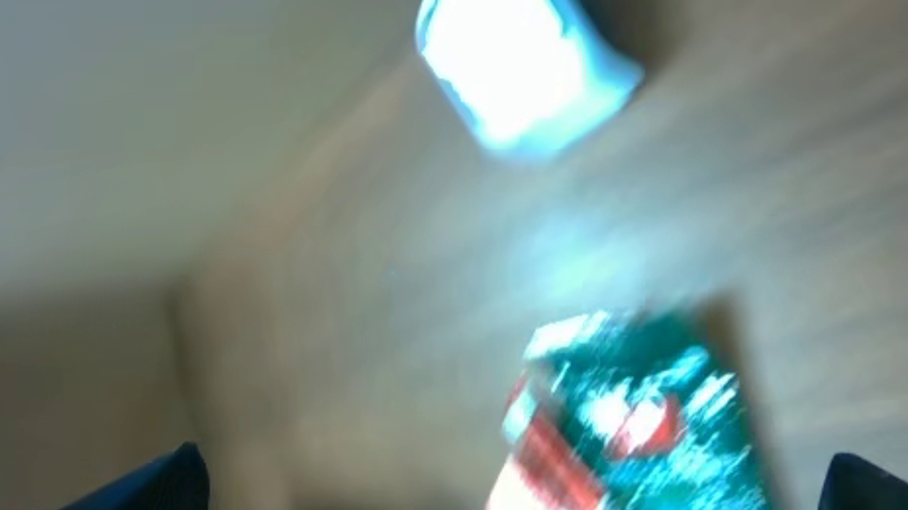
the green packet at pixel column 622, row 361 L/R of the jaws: right
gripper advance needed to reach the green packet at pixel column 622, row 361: 0.290 m
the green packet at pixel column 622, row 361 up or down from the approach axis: down
